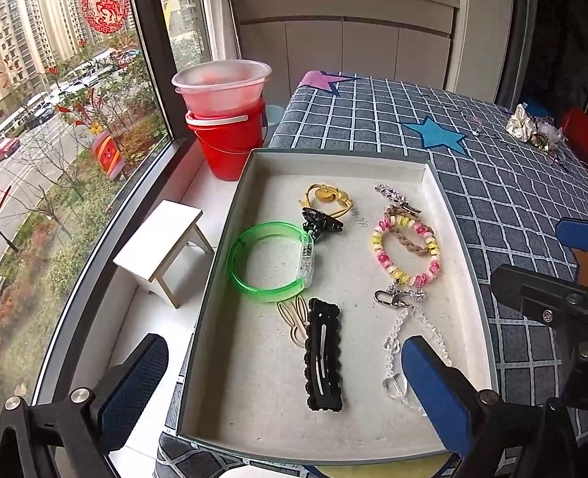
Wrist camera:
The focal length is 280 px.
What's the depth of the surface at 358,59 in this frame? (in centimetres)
around 122.4 cm
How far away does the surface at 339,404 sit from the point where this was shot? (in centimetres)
around 15.6 cm
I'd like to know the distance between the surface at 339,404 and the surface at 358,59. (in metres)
around 1.532 m
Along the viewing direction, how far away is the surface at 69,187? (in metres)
around 0.619 m
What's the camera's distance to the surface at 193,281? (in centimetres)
around 90.6 cm
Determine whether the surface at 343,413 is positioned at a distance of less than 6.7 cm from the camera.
no
